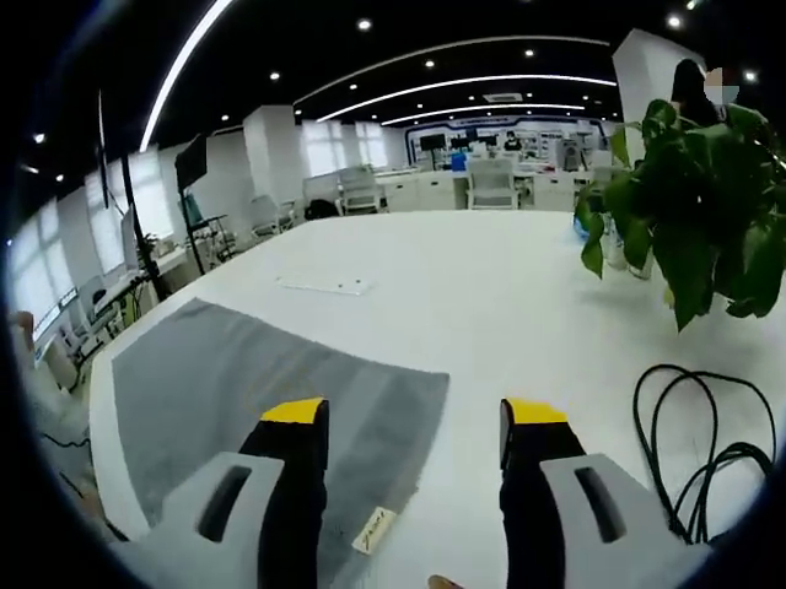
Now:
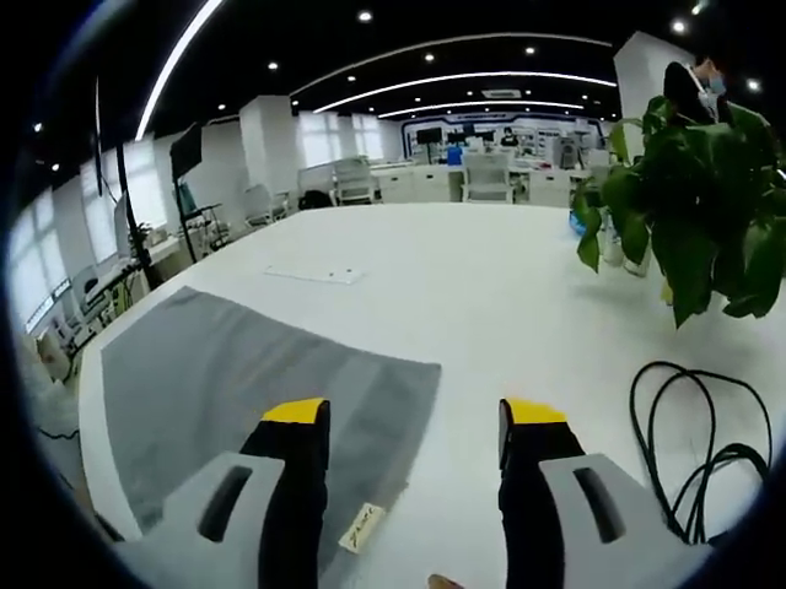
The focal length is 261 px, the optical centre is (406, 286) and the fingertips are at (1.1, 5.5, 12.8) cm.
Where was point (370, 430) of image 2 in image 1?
[380, 438]
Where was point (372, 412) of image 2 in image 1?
[382, 421]
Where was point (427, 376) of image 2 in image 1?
[435, 386]
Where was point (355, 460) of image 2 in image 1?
[366, 467]
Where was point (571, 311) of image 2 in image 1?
[576, 316]
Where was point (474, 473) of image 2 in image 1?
[480, 478]
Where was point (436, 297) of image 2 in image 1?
[443, 307]
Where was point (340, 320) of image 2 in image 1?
[350, 332]
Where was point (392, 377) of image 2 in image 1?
[401, 387]
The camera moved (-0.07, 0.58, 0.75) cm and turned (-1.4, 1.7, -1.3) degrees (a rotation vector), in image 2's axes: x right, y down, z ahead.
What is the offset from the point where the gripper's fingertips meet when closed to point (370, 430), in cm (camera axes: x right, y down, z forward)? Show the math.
Same point in image 1: (380, 438)
Lens distortion: too large to triangulate
Estimated depth ~ 18.6 cm
Right of the camera ~ -3.0 cm
Down from the camera ~ 11.6 cm
Offset = (right, down, depth) - fingertips = (-3.0, 11.6, 18.6) - (1.1, 5.5, 12.8) = (-4.1, 6.1, 5.8) cm
Between the fingers? no
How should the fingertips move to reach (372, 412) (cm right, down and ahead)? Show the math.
Same point in image 1: (382, 421)
Lens distortion: small
With the camera's turn undone = (382, 421) rotated by (1.4, -1.7, 1.3) degrees = (372, 413)
Disparity in y = 413 - 412 = 1 px, too small to triangulate
Estimated depth ~ 20.1 cm
Right of the camera ~ -2.9 cm
Down from the camera ~ 10.8 cm
Offset = (right, down, depth) - fingertips = (-2.9, 10.8, 20.1) - (1.1, 5.5, 12.8) = (-4.0, 5.3, 7.3) cm
Between the fingers? no
